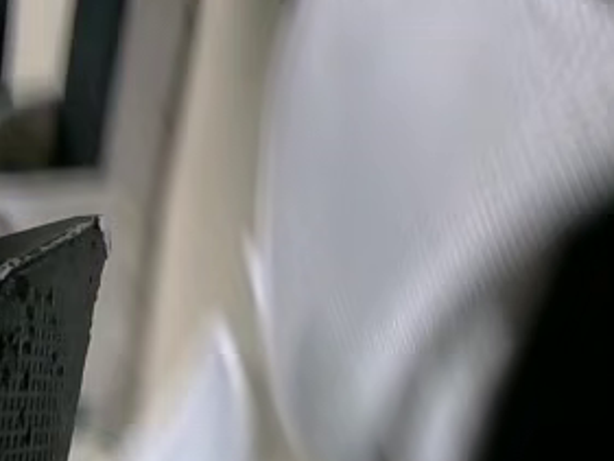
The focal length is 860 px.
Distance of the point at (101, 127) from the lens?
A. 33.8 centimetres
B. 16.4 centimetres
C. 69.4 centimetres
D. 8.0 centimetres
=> A. 33.8 centimetres
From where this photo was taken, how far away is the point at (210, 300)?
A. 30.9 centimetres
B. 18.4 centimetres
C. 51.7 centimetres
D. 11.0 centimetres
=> A. 30.9 centimetres
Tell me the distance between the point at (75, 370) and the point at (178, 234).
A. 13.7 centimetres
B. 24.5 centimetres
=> B. 24.5 centimetres
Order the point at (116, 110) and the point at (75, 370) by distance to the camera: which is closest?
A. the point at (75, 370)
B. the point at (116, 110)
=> A. the point at (75, 370)
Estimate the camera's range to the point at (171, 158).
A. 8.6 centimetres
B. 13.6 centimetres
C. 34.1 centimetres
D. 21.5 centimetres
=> C. 34.1 centimetres
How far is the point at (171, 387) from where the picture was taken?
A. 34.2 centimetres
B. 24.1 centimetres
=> A. 34.2 centimetres
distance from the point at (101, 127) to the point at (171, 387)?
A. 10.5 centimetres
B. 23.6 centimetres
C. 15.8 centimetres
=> A. 10.5 centimetres
